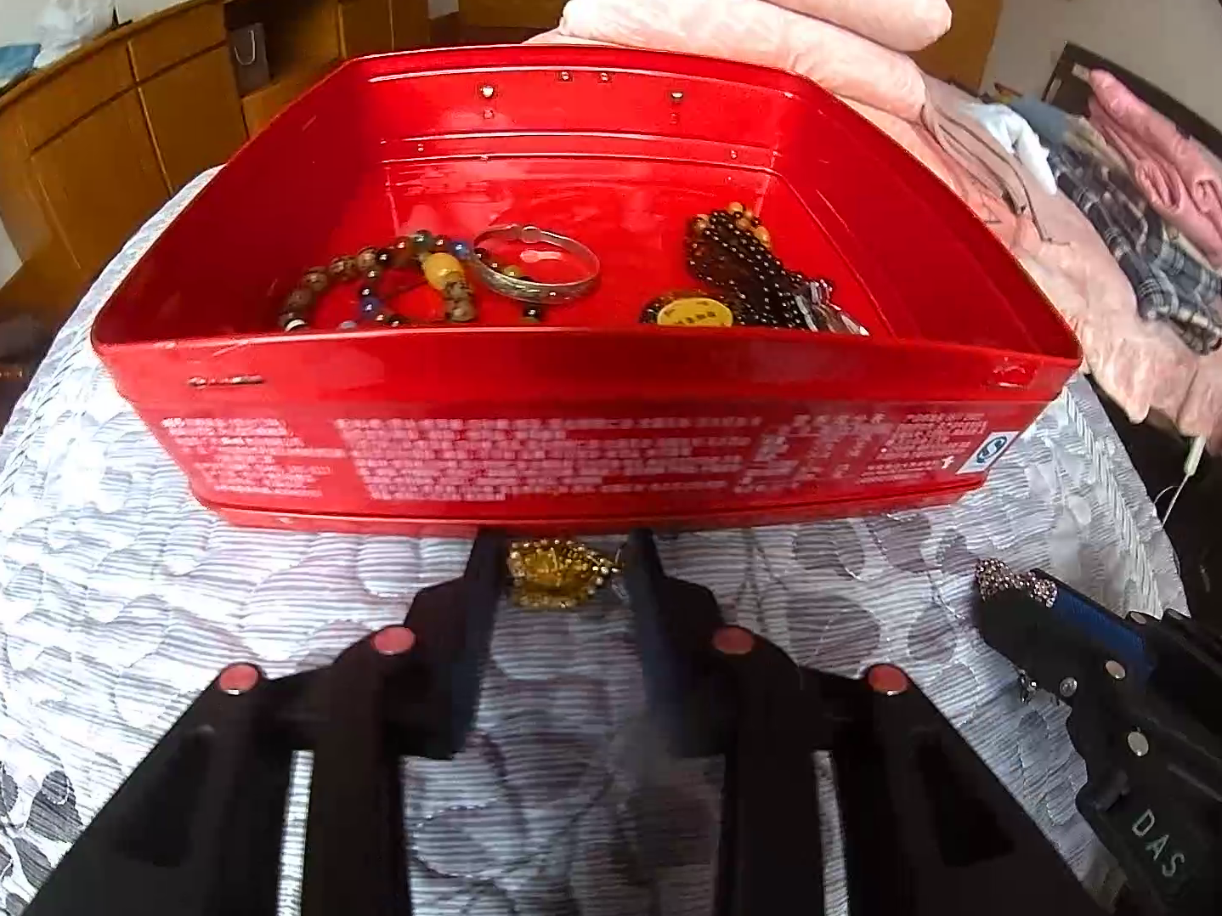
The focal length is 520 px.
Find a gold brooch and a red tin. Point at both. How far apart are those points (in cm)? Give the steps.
Gold brooch: pixel (557, 572), depth ≈ 11.8 cm
Red tin: pixel (561, 448), depth ≈ 9.6 cm
Gap across the image ≈ 3.0 cm
Depth gap = 11.8 - 9.6 = 2.2 cm
Distance = √(gap across the image² + depth gap²) = √(3.0² + 2.2²) = 3.7 cm
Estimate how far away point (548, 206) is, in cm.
22.7
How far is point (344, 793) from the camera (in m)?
0.047
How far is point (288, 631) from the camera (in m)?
0.106
